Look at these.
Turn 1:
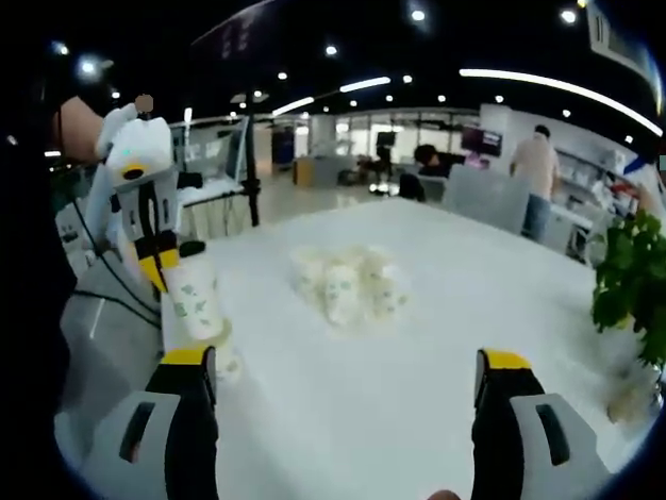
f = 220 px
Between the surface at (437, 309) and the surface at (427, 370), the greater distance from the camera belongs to the surface at (437, 309).
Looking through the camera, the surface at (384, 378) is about 0.263 m away.
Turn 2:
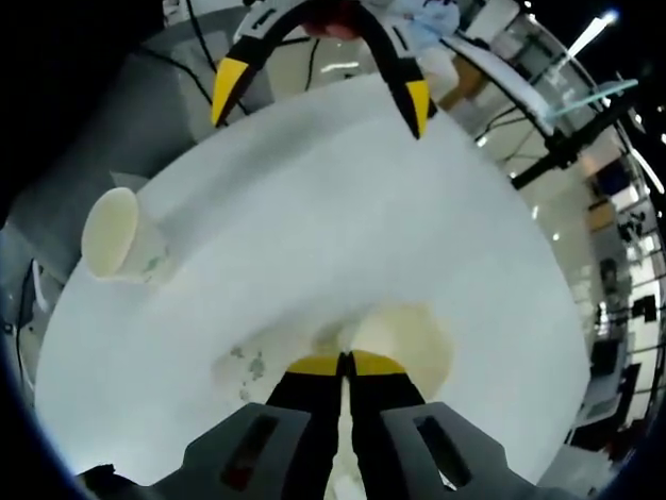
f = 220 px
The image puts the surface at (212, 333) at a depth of 0.183 m.
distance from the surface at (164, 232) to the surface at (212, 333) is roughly 0.122 m
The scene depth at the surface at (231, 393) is 0.170 m.
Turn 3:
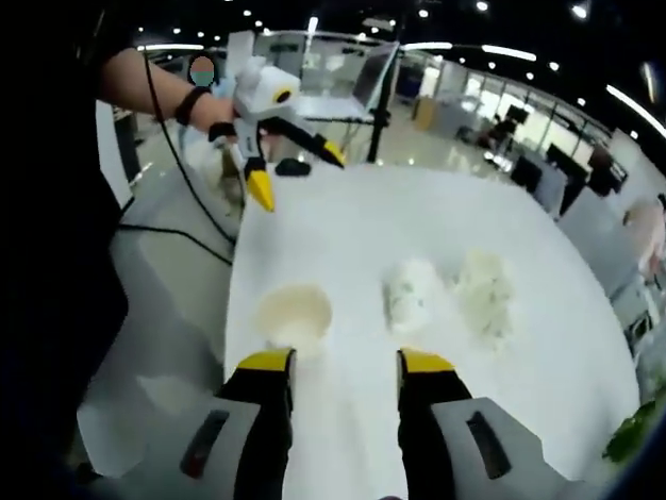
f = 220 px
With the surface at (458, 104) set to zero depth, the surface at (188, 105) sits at -3.760 m.
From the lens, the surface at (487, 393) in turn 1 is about 0.061 m away.
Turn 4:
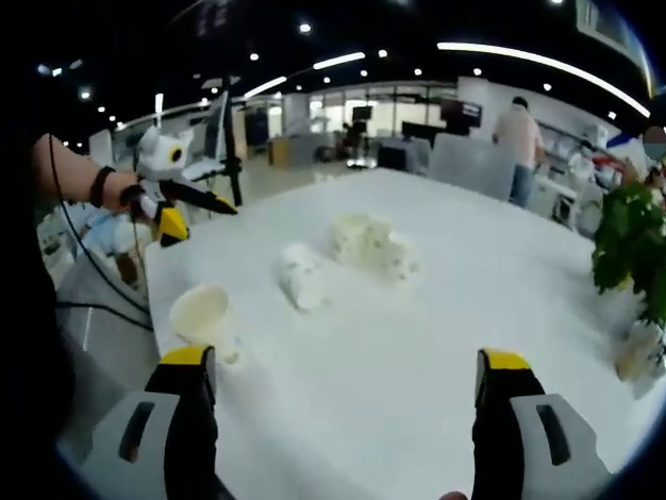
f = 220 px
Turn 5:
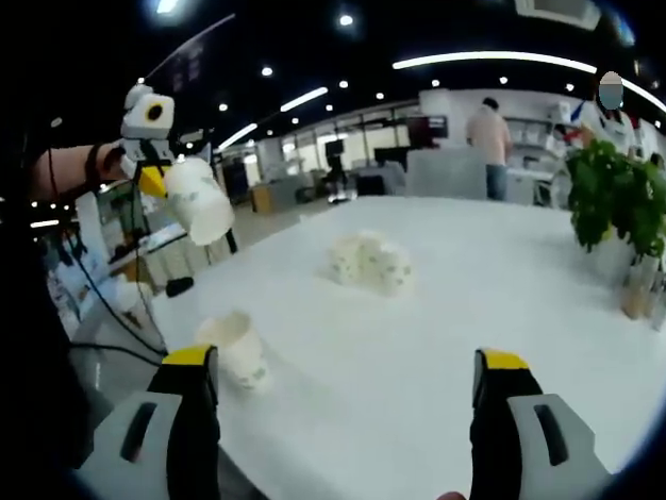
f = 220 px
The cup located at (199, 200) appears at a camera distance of 0.187 m.
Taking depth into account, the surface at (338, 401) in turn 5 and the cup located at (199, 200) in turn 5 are 0.259 m apart.
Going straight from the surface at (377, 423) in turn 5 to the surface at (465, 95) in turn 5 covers 5.432 m.
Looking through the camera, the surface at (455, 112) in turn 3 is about 3.945 m away.
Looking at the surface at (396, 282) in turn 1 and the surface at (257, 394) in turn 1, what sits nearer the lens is the surface at (257, 394) in turn 1.
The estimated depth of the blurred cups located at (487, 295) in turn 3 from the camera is 0.300 m.
